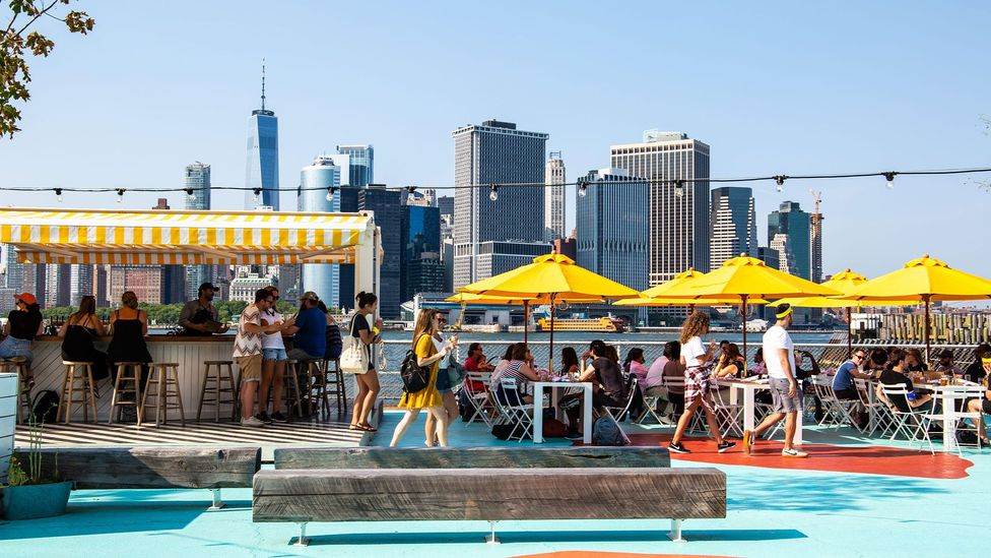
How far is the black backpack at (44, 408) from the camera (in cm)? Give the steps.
Endpoints: (46, 389), (46, 423)
Actual span ≈ 36.1 cm
Span in pixels = 423 − 389 = 34 px
Focal length ≈ 1000 px
Depth = focal length × actual span / span in pixels = 1000 × 36.1 / 34 = 1061.8 cm
